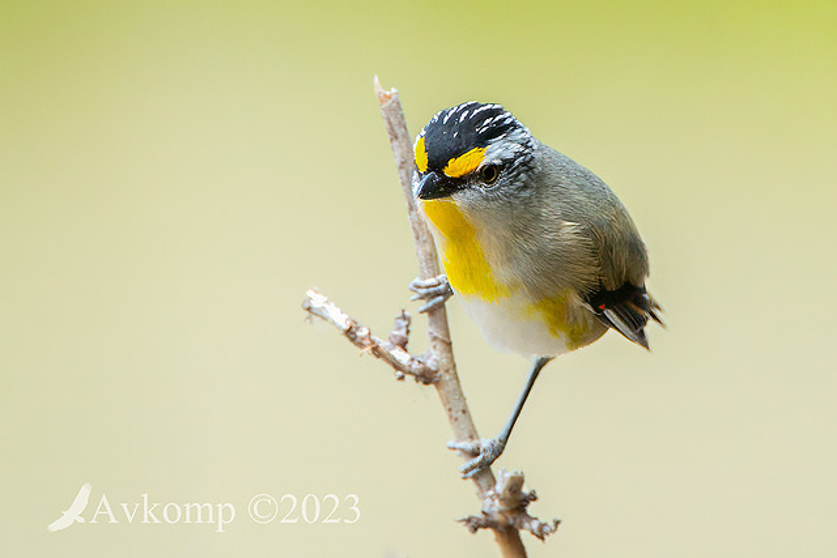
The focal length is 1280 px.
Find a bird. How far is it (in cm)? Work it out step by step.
Position in the image: (525, 245)
Edge pixels: (459, 106), (574, 349)
Apparent size = √((574 − 459)² + (349 − 106)²) = 269 px
True size ≈ 5.8 cm
Distance from the camera = focal length × true size / apparent size = 1280 × 5.8 / 269 = 27.6 cm
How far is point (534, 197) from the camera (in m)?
0.273
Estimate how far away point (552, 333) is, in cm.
28.2
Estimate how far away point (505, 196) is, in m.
0.265
